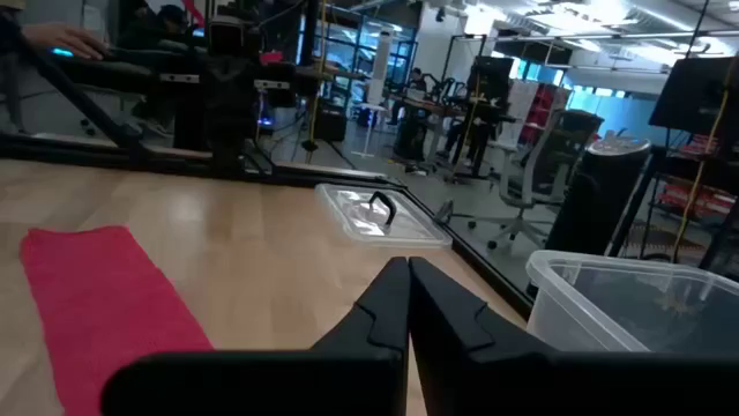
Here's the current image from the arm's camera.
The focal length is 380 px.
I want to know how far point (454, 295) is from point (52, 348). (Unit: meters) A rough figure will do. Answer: The distance is about 0.34 metres.
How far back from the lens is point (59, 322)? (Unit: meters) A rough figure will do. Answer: Maybe 0.30 metres.
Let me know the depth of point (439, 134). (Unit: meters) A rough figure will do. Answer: Roughly 4.99 metres.
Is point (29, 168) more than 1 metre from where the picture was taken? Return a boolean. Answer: false
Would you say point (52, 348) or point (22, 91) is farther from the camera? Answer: Point (22, 91) sits farther back.
